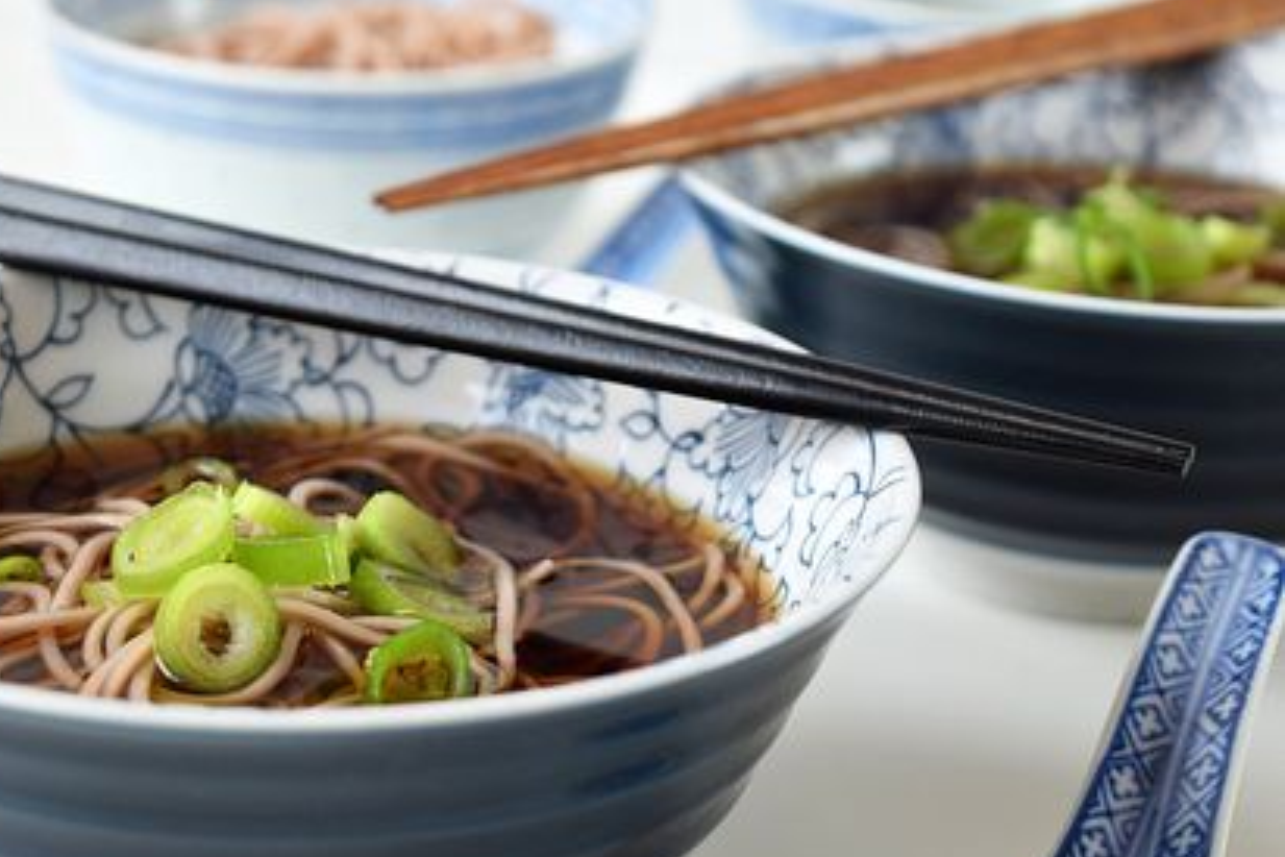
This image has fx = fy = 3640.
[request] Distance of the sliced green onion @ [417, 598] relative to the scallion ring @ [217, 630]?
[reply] 33 mm
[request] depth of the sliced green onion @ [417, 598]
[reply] 484 mm
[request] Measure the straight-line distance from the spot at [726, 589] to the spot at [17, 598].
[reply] 98 mm
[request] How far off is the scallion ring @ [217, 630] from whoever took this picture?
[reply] 463 mm
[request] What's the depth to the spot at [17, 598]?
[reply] 489 mm
